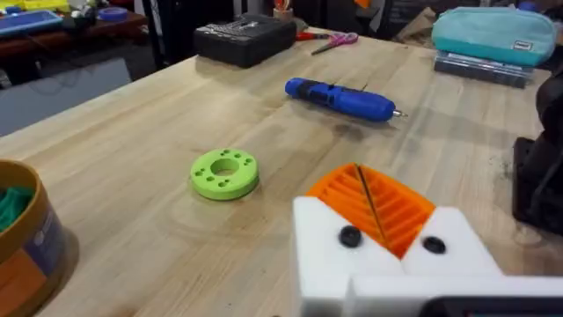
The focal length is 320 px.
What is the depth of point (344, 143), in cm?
50.6
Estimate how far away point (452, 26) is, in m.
0.720
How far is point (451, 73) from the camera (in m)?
0.731
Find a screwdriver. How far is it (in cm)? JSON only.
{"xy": [341, 97], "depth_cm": 55.7}
